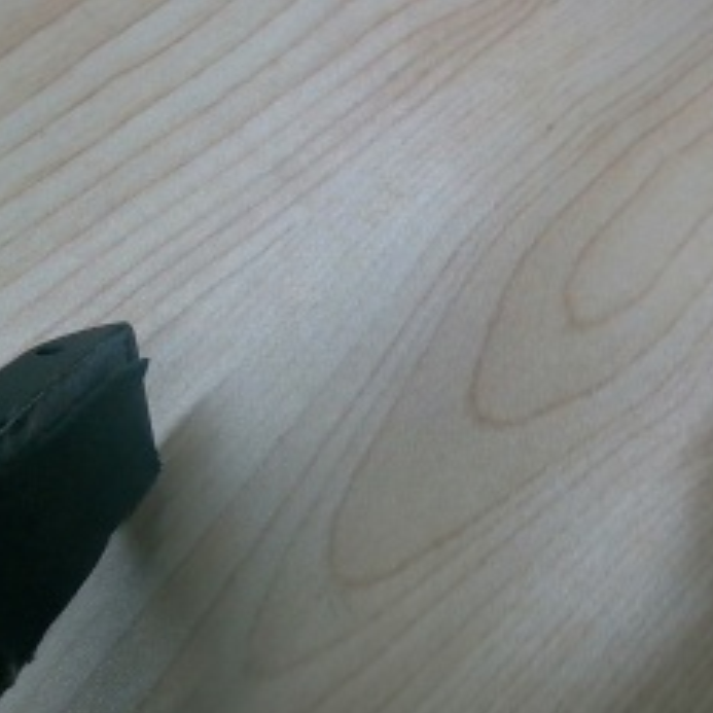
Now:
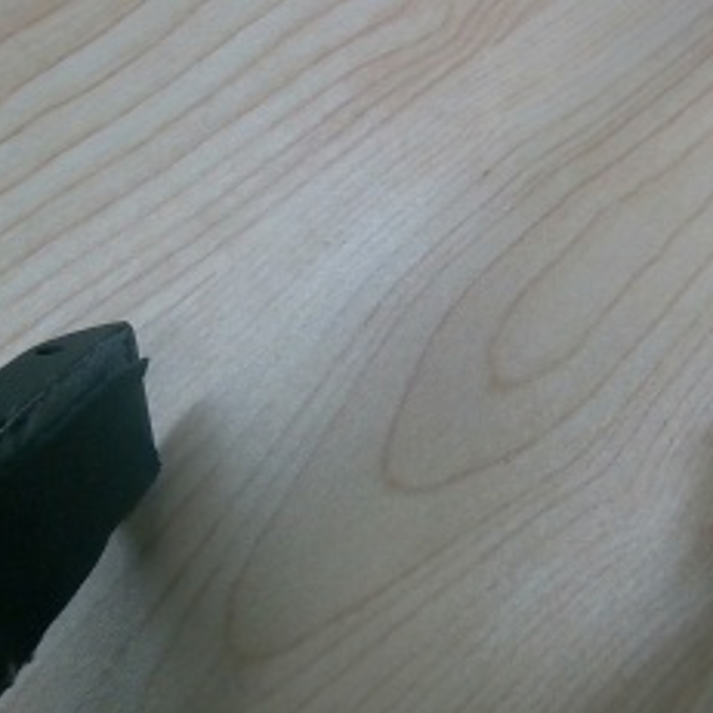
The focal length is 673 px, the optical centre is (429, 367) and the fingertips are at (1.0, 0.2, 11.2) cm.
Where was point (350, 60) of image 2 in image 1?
[410, 22]
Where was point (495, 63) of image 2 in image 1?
[552, 22]
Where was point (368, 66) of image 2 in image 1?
[429, 28]
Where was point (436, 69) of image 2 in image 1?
[495, 29]
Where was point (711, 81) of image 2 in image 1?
out of view
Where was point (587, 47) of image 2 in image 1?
[641, 6]
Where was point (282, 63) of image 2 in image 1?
[345, 26]
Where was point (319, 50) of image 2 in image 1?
[380, 13]
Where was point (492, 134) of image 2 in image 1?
[553, 90]
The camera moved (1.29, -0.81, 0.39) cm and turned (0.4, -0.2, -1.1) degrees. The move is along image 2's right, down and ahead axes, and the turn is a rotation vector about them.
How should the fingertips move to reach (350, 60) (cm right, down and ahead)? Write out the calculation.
Same point in image 1: (410, 22)
Lens distortion: small
Corrected for the turn = (410, 22) rotated by (-0.4, 0.2, 1.1) degrees = (419, 28)
Shift in x = 419 − 350 = 69 px
Pixels from centre = 419 − 429 = -10 px
Depth = (focal length × move right − pixels from centre × move ahead) / shift = (673 × 1.29 − (-10) × 0.39) / 69 = (868.17 − (-3.9)) / 69 = 872.07 / 69 = 12.6 cm
Right of the camera = (x − centre x) × depth / focal length = (350 − 429) × 12.6 / 673 = -1.5 cm
Down from the camera = (y − centre y) × depth / focal length = (60 − 367) × 12.6 / 673 = -5.7 cm
From the fingertips = (right, down, depth) − fingertips = (-1.5, -5.7, 12.6) − (1.0, 0.2, 11.2) = (-2.5, -5.9, 1.4) cm
Between the fingers? no
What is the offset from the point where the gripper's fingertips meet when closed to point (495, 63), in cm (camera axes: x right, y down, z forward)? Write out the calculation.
Same point in image 1: (552, 22)
Lens distortion: small
Corrected for the turn = (552, 22) rotated by (-0.4, 0.2, 1.1) degrees = (561, 30)
Shift in x = 561 − 495 = 66 px
Pixels from centre = 561 − 429 = 132 px
Depth = (focal length × move right − pixels from centre × move ahead) / shift = (673 × 1.29 − 132 × 0.39) / 66 = (868.17 − 51.48) / 66 = 816.69 / 66 = 12.4 cm
Right of the camera = (x − centre x) × depth / focal length = (495 − 429) × 12.4 / 673 = 1.2 cm
Down from the camera = (y − centre y) × depth / focal length = (63 − 367) × 12.4 / 673 = -5.6 cm
From the fingertips = (right, down, depth) − fingertips = (1.2, -5.6, 12.4) − (1.0, 0.2, 11.2) = (0.2, -5.8, 1.2) cm
Between the fingers? no
